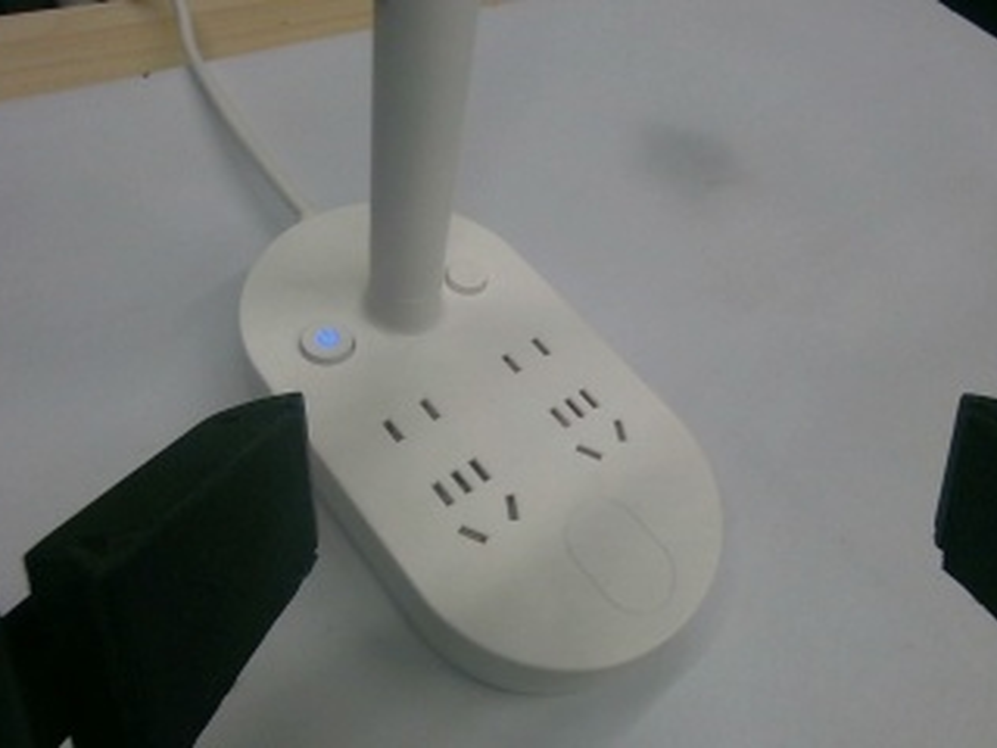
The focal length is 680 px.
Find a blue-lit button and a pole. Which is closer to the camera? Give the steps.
Blue-lit button: pixel (322, 341), depth ≈ 20.2 cm
Pole: pixel (412, 154), depth ≈ 16.1 cm
Compare the depths: 16.1 < 20.2
Closer: pole
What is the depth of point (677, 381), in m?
0.270
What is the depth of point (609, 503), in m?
0.196
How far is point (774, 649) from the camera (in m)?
0.217
